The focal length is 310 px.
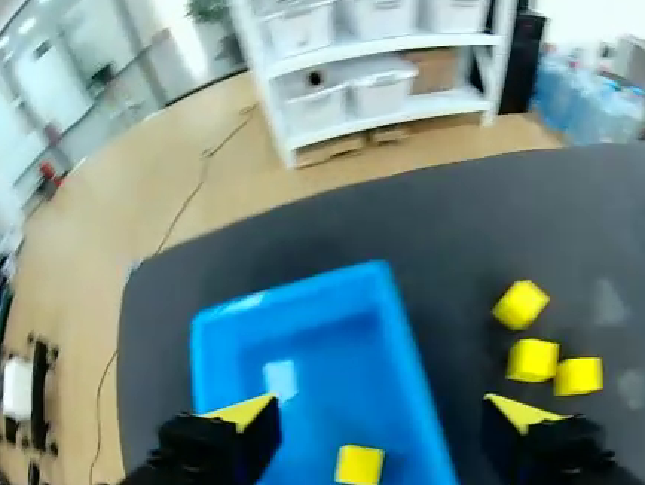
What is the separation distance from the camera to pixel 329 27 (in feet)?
3.521

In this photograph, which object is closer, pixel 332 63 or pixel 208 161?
pixel 332 63

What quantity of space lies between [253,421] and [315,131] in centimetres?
149.3

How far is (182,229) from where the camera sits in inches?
58.44

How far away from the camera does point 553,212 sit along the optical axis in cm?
31.0

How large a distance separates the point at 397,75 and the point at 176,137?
1636 mm

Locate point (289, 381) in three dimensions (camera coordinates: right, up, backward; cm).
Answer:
(-3.4, -12.6, -26.8)

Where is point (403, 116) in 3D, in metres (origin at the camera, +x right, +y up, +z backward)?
(0.372, 0.630, -1.424)

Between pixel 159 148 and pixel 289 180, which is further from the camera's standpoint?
pixel 159 148

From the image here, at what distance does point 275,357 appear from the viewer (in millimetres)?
283

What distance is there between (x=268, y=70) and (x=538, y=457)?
54.11 inches

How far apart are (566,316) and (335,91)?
4.241ft

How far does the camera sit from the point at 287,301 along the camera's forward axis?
24.7cm

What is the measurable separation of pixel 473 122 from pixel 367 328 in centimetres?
167.3

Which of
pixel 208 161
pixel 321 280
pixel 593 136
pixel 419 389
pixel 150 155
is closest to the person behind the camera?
pixel 419 389

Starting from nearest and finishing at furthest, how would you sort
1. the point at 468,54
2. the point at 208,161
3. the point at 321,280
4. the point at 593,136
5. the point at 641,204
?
the point at 321,280
the point at 641,204
the point at 593,136
the point at 468,54
the point at 208,161

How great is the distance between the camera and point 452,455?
19.9cm

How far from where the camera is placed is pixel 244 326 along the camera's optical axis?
268 mm

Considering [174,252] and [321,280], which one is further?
[174,252]

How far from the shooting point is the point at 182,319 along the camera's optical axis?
0.336 meters

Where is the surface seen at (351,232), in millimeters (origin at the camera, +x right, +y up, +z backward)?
(32, 11, -349)

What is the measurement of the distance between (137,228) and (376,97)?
4.767ft

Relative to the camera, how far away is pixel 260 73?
1160 mm
